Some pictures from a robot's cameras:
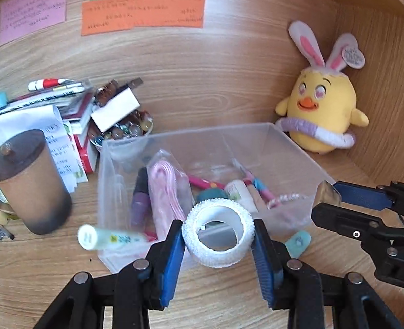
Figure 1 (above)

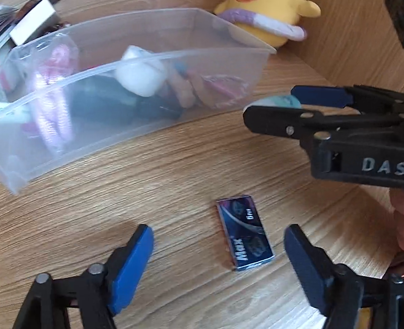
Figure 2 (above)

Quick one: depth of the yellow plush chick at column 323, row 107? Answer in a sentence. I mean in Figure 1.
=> It's roughly 12.6 inches from the lens.
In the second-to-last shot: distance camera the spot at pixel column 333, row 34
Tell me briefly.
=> Roughly 13.8 inches.
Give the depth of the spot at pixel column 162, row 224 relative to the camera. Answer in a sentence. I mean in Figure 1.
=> The camera is 6.6 inches from the spot at pixel column 162, row 224.
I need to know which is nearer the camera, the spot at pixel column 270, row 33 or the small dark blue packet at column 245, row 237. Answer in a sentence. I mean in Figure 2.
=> The small dark blue packet at column 245, row 237 is in front.
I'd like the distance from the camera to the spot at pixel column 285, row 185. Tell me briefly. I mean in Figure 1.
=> Roughly 12.2 inches from the viewpoint.
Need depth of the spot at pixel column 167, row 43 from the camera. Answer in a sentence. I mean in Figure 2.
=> It's about 10.2 inches away.
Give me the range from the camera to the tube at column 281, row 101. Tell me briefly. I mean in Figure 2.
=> Approximately 6.1 inches.
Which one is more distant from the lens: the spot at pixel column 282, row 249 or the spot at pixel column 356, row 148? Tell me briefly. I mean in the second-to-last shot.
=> The spot at pixel column 356, row 148, by depth.
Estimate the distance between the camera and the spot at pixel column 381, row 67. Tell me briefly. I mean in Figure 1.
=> 10.1 inches from the camera.
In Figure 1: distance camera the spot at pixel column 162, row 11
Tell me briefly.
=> About 10.7 inches.
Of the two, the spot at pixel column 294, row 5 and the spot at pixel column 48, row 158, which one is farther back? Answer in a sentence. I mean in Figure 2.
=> The spot at pixel column 294, row 5 is more distant.
